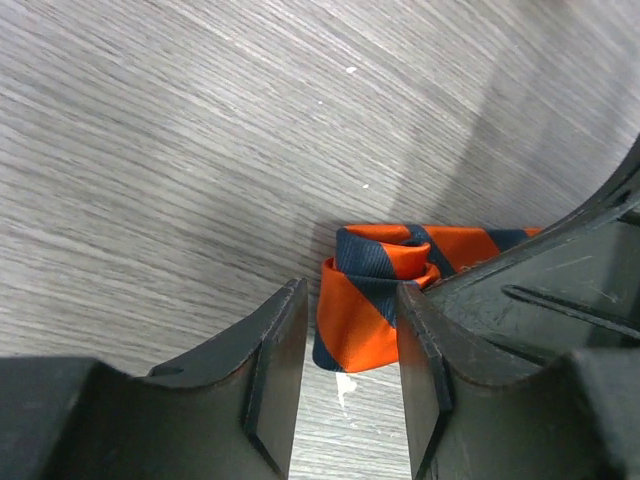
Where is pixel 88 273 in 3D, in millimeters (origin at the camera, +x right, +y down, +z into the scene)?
(-73, 11, 143)

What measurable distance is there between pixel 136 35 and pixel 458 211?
14.1 centimetres

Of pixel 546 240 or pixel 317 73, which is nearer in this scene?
pixel 546 240

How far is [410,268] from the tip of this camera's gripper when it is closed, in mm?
29

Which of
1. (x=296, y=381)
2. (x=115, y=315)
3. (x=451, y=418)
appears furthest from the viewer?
(x=115, y=315)

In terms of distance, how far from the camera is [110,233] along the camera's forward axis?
0.144 m

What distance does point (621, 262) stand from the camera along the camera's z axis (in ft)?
0.428

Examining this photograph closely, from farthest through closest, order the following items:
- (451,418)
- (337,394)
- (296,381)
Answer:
(337,394) → (296,381) → (451,418)

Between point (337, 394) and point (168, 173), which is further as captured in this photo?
point (337, 394)

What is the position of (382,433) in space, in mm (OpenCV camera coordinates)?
(28, 86, 190)

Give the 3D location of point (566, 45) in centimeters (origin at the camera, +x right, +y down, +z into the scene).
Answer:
(12.4, -9.8, 20.6)

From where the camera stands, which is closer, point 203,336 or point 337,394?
point 203,336

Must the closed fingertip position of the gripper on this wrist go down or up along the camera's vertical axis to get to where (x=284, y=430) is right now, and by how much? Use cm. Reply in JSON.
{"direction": "down", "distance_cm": 2.8}

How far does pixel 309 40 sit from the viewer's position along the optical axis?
0.160m

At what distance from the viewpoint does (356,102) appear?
16.9cm

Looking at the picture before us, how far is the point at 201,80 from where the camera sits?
14.9 cm

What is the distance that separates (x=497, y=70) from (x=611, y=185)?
0.076 metres

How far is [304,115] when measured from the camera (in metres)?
0.163

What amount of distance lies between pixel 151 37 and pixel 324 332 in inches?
4.50

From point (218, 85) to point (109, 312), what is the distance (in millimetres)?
84

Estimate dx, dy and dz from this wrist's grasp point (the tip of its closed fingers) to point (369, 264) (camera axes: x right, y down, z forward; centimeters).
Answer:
(0.8, -1.0, 0.8)

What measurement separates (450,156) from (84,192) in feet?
0.463

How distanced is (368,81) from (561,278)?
10.3cm

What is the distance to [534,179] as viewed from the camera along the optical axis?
0.679 feet

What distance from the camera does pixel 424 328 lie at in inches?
3.92

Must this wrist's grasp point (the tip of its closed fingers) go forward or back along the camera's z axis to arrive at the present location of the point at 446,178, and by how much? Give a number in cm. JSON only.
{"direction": "forward", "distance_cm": 3.9}

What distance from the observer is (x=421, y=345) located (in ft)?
0.294
